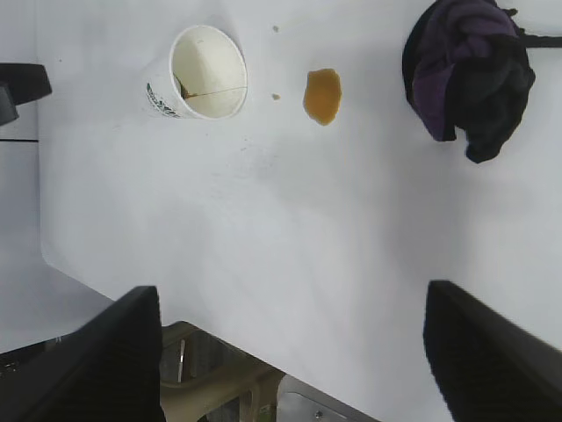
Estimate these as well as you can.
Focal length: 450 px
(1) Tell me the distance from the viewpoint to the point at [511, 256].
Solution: Approx. 30cm.
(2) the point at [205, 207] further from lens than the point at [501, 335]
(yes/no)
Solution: Yes.
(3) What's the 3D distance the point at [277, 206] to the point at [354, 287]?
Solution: Approx. 11cm.
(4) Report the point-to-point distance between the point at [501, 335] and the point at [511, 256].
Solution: Approx. 24cm.
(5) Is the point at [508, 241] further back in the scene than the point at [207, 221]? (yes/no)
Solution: No.
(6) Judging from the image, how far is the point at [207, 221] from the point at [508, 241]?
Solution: Approx. 30cm.
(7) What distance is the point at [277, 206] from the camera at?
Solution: Approx. 43cm.
